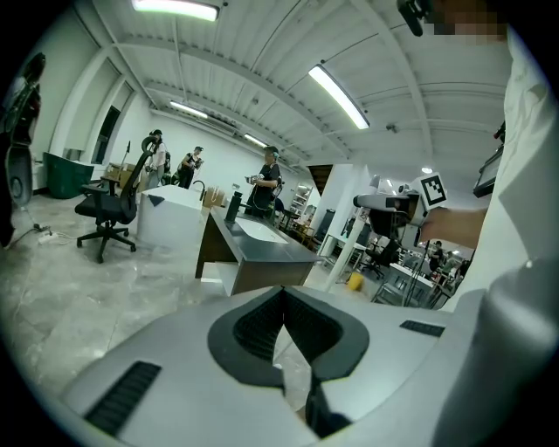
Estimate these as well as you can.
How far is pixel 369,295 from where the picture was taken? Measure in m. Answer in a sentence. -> Pixel 369,295 has a depth from the camera of 2.03 m.
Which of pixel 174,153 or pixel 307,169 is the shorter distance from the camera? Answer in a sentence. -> Of pixel 174,153 and pixel 307,169, the camera is closer to pixel 174,153.
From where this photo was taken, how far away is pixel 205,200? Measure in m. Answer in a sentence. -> The camera depth at pixel 205,200 is 3.81 m.
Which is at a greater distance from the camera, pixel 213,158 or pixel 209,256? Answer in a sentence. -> Comparing pixel 213,158 with pixel 209,256, the object at greater depth is pixel 213,158.
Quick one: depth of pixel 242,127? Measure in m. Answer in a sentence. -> Along the camera's viewing axis, pixel 242,127 is 3.46 m out.
